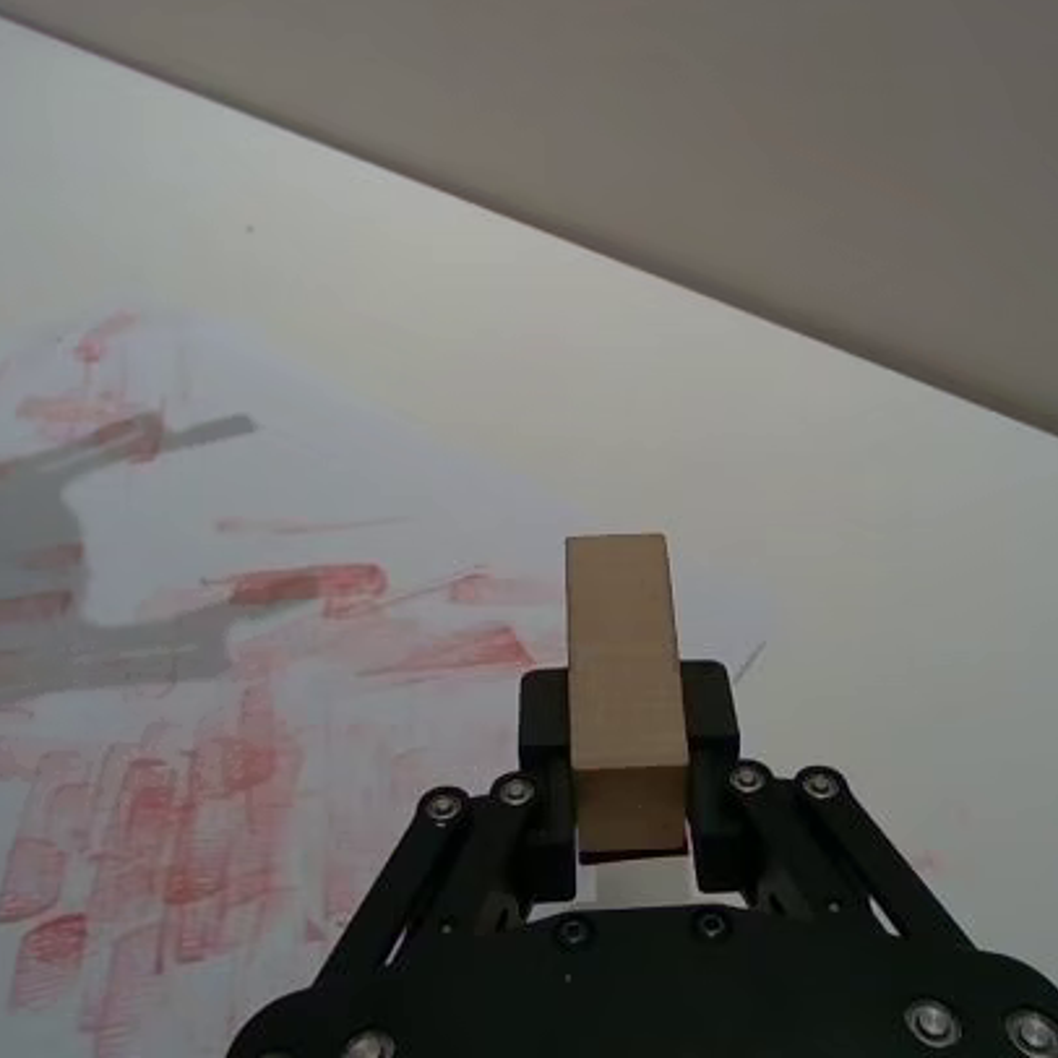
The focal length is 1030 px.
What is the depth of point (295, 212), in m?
0.457
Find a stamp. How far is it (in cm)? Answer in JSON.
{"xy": [626, 681], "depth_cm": 15.5}
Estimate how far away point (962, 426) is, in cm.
35.3
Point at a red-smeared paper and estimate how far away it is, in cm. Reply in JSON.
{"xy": [82, 671], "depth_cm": 25.3}
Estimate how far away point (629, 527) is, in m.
0.305
